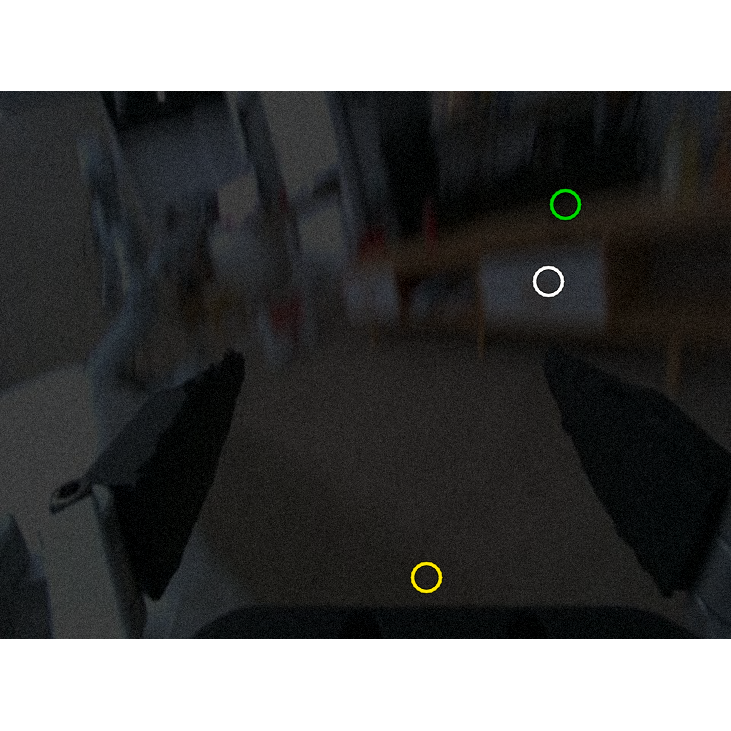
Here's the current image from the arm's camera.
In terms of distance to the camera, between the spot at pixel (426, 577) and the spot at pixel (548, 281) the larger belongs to the spot at pixel (548, 281).
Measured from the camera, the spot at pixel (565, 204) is 1.36 m away.
